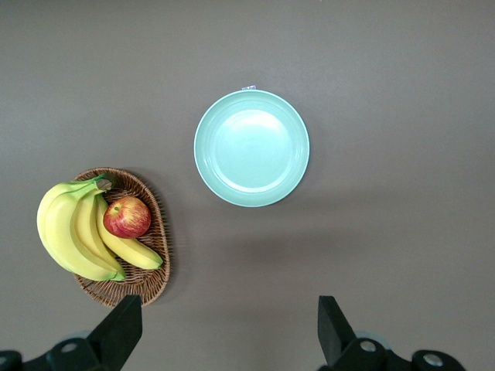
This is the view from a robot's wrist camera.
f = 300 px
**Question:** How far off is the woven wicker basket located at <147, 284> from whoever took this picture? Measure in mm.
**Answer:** 581 millimetres

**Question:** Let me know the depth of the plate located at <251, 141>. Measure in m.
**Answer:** 0.525 metres

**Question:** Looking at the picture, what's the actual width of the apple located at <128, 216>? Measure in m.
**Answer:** 0.073 metres

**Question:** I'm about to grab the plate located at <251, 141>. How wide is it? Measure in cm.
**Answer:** 19.5 centimetres

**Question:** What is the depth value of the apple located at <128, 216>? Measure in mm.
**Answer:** 505 millimetres

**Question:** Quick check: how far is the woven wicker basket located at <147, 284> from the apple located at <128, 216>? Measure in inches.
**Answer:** 6.2 inches

